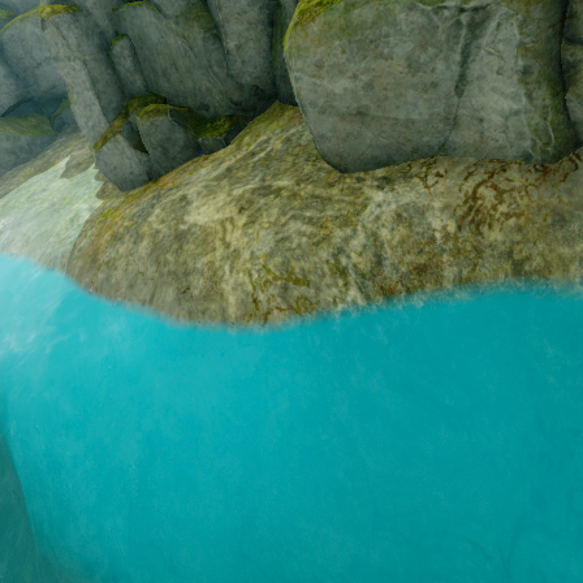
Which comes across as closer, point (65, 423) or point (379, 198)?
point (379, 198)

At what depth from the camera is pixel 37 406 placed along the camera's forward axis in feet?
31.7

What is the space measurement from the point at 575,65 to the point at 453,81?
4.49ft

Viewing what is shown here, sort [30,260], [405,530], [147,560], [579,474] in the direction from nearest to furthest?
1. [579,474]
2. [405,530]
3. [147,560]
4. [30,260]

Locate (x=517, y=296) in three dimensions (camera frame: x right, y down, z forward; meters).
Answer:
(3.00, 0.03, 5.84)

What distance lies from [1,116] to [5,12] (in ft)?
18.2

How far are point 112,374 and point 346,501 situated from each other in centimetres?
520

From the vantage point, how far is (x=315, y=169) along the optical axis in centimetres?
755

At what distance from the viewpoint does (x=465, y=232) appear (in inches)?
238

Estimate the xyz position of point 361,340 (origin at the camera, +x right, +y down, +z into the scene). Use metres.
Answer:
(1.04, 0.72, 6.54)

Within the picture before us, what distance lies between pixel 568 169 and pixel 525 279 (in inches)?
59.2

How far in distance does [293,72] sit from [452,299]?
4042mm

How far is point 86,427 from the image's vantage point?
8668 mm

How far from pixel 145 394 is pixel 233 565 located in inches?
128

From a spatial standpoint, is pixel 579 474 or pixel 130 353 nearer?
pixel 579 474

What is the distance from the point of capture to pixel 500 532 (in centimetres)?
610

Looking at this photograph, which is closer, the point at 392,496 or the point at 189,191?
the point at 392,496

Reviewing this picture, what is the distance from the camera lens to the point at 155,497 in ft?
24.9

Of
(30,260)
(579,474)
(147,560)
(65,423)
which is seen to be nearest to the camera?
(579,474)

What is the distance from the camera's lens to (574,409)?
5.69 metres

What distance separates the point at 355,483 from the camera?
667 cm

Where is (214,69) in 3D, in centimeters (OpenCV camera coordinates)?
(-191, -545, 972)

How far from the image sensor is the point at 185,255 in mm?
7857
